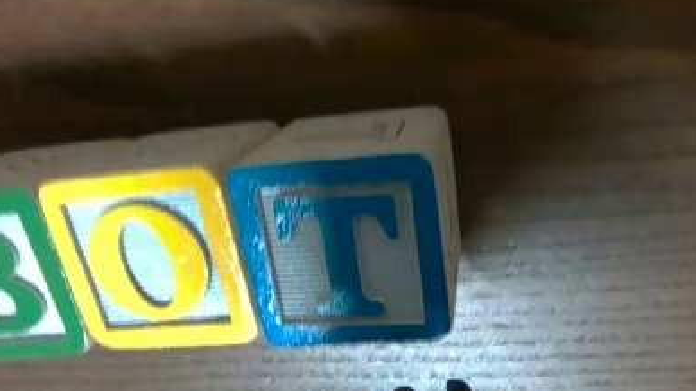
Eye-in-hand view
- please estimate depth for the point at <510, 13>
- 9.7 cm
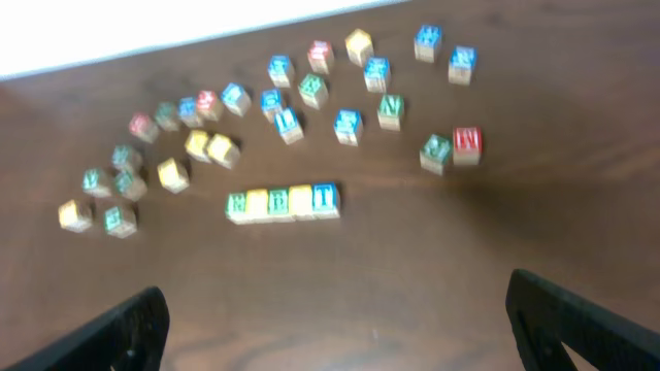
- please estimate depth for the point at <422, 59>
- 50.1 cm
